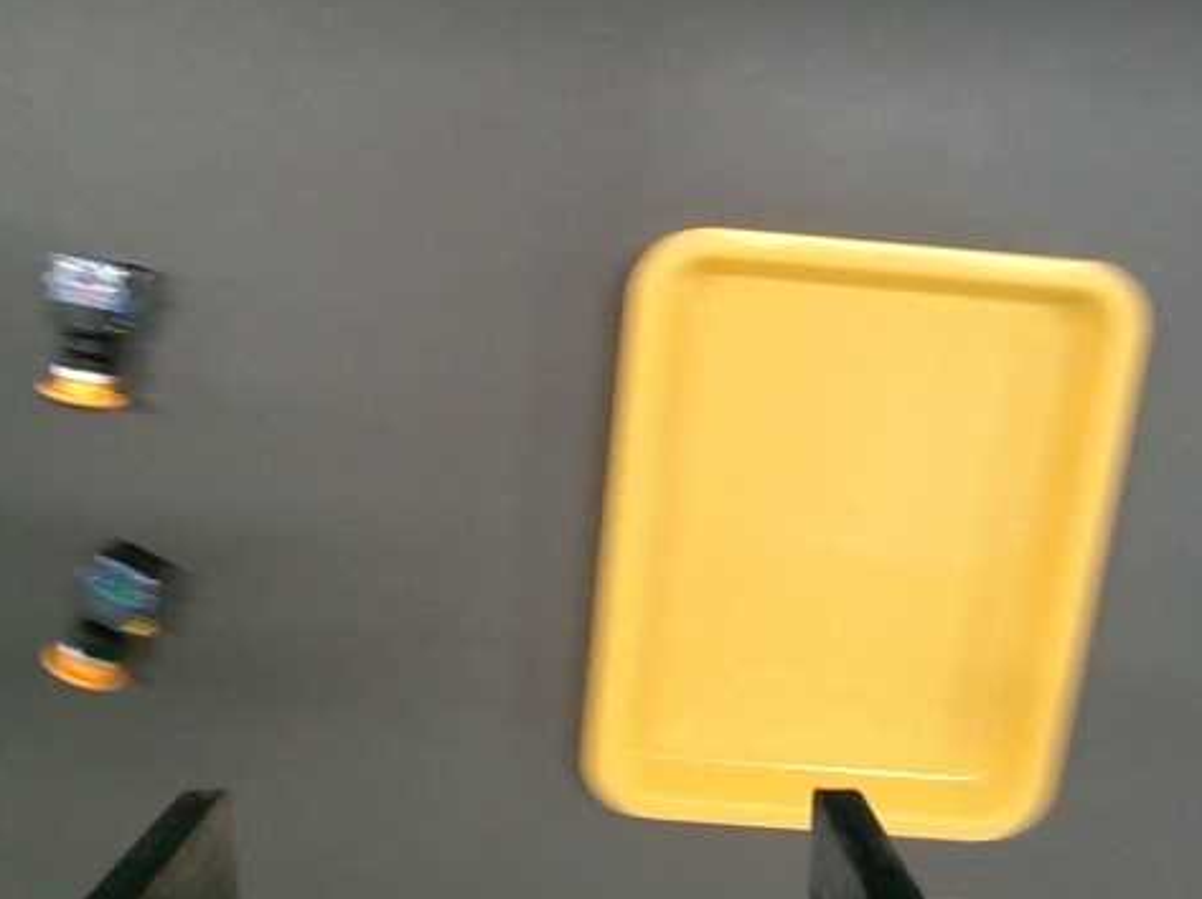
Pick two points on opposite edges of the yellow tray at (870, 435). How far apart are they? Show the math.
Actual size ≈ 27.0 cm
Opposite edges: (609, 514), (1102, 561)
Size in pixels = √((1102 − 609)² + (561 − 514)²) = 495 px
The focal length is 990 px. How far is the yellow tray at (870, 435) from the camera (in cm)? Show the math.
Depth = focal length × actual size / size in pixels = 990 × 27.0 / 495 = 54.0 cm
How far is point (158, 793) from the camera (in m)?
0.598
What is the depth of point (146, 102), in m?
0.509
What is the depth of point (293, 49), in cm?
50.2
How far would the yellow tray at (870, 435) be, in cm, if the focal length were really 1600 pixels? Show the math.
Depth = focal length × actual size / size in pixels = 1600 × 27.0 / 495 = 87.3 cm
